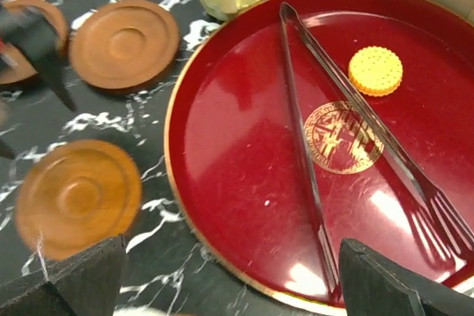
<question>Robot, how far forward along the tool axis is the smooth round brown saucer located at (81, 189) from your fingertips? Give it in m.</question>
<answer>0.140</answer>
<question>Before grasping the smooth round brown saucer located at (81, 189), does the gripper need to go left?</question>
<answer>yes</answer>
